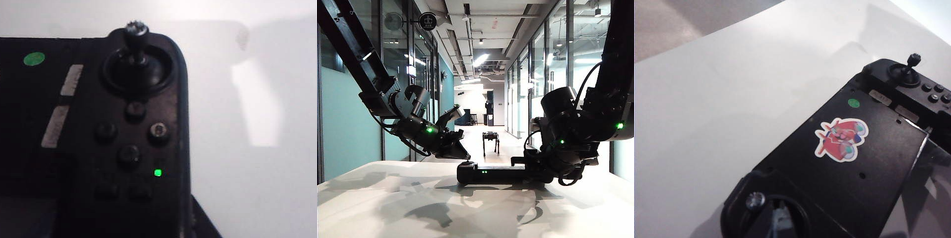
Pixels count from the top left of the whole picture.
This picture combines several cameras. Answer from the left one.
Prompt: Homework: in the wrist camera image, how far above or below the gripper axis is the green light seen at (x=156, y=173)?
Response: Up by 14 mm.

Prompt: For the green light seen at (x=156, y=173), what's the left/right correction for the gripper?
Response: Right by 10 mm.

